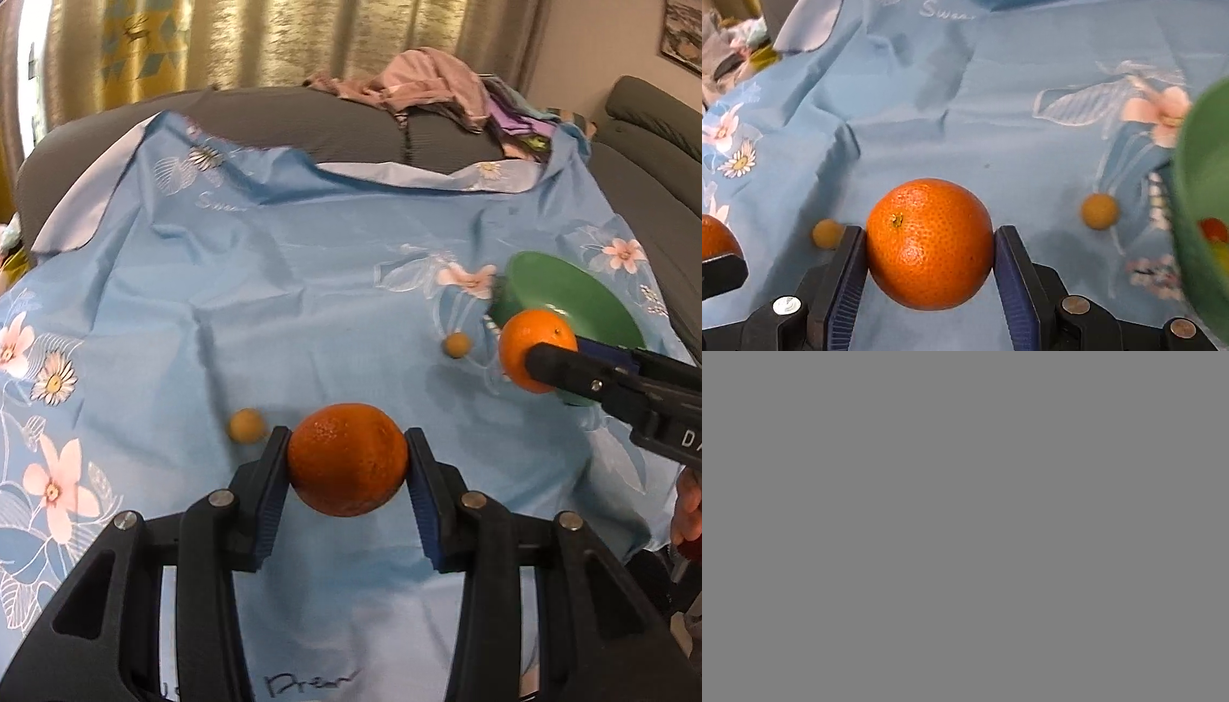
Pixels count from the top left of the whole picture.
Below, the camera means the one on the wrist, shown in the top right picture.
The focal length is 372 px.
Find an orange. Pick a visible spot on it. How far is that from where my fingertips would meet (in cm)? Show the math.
Where the fingertips would meet: at (934, 242), depth: about 12.9 cm
Orange: at (929, 245), depth: about 10.5 cm
Forward = object depth - fingertip depth = 10.5 - 12.9 = -2.4 cm
Right of the fingertips: about -0.2 cm
Down from the fingertips: about -0.6 cm
Total distance = sqrt(forward^2 + right^2 + down^2) = sqrt((-2.4)^2 + (-0.2)^2 + (-0.6)^2) = 2.5 cm
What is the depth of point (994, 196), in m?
0.292
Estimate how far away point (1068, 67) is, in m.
0.377
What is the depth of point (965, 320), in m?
0.221
